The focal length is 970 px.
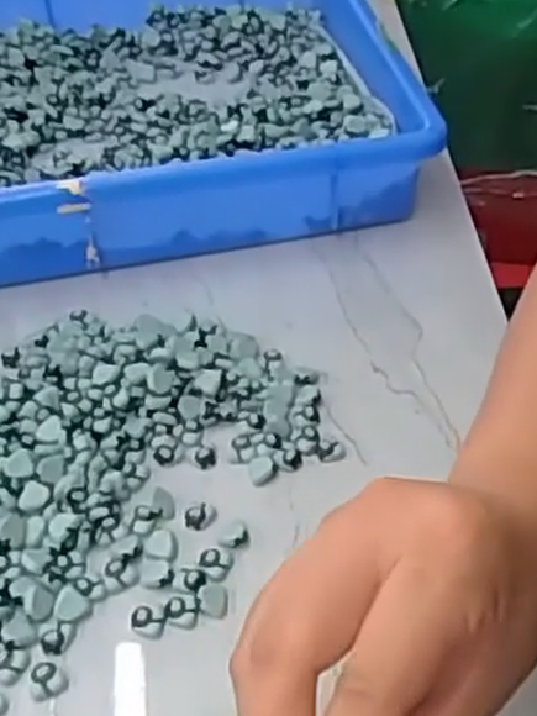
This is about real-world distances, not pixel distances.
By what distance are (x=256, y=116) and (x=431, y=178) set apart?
0.121 m

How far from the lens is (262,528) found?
1.317 feet

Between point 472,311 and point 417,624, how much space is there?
0.904 ft

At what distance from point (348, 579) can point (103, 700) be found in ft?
0.509

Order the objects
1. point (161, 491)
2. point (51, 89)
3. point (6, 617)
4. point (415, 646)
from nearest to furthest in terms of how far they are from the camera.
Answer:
point (415, 646) < point (6, 617) < point (161, 491) < point (51, 89)

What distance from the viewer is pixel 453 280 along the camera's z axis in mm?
496

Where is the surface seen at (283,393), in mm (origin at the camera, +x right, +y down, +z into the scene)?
(7, 16, 440)

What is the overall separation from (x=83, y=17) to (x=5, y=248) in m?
0.229

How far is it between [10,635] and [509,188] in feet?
2.654

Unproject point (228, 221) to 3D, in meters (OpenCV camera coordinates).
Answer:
(-0.019, -0.070, 0.497)

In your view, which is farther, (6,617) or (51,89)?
(51,89)

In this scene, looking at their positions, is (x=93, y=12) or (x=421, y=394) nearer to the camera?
(x=421, y=394)

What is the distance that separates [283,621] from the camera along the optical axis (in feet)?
0.778

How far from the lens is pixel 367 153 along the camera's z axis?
1.564 feet

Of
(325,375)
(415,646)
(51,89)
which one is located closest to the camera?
(415,646)

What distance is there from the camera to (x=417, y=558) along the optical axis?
23.2 centimetres

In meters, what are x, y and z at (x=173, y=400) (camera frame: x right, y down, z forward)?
(-0.041, 0.018, 0.435)

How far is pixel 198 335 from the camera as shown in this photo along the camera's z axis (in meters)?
0.466

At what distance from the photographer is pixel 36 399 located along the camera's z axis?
43.2cm

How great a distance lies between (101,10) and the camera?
635 millimetres

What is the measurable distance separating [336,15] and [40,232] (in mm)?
253

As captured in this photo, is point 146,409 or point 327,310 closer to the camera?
point 146,409

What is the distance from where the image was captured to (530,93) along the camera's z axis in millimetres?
973
